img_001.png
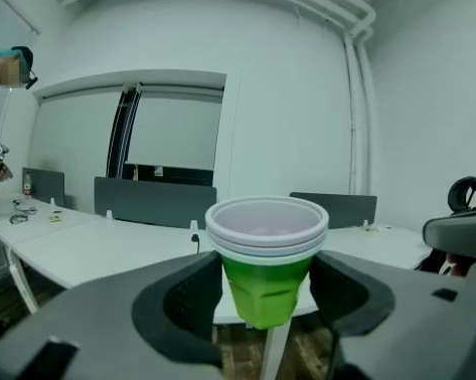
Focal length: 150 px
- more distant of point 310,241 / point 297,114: point 297,114
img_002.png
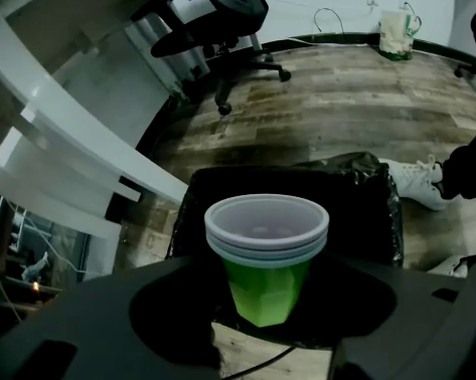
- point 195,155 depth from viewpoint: 730 mm
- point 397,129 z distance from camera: 357 mm
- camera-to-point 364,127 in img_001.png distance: 987 mm
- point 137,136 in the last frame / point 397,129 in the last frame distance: 1326 mm
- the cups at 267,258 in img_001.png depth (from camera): 64 mm
